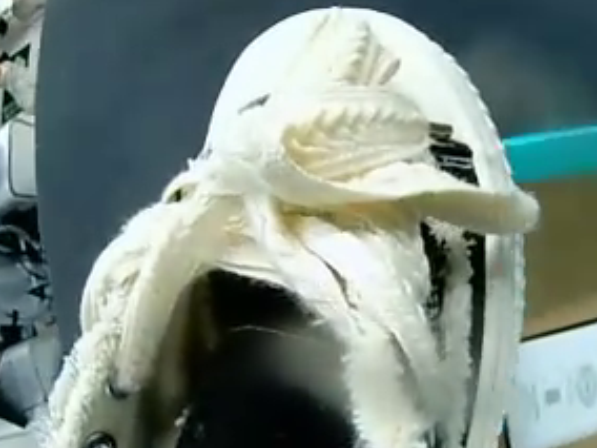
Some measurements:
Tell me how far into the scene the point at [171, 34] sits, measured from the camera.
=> 16.6 inches
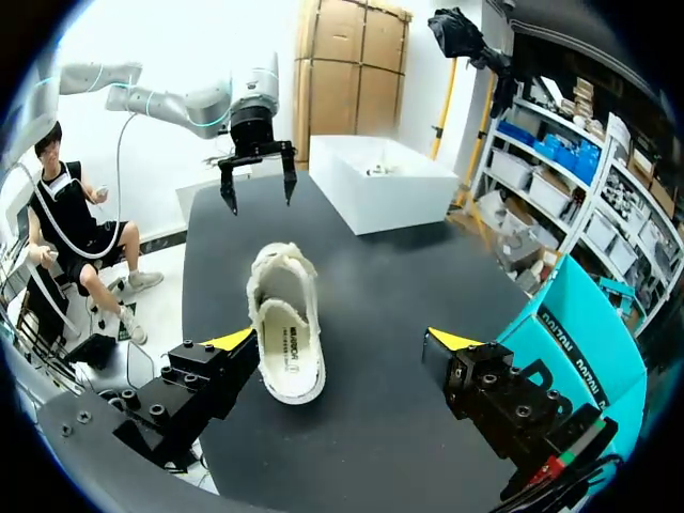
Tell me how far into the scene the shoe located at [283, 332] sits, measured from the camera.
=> 10.8 inches
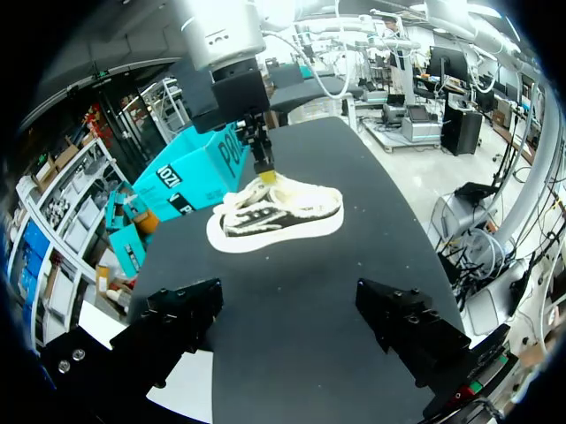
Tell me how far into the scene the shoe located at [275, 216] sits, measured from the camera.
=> 11.2 inches
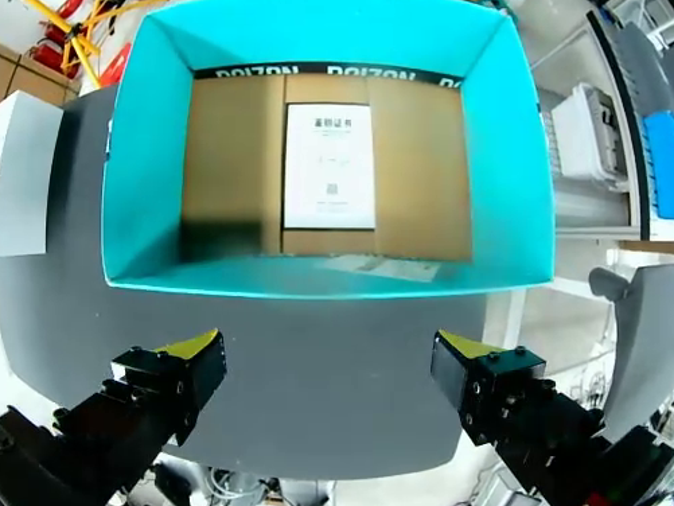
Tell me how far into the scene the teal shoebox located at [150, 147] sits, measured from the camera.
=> 9.6 inches
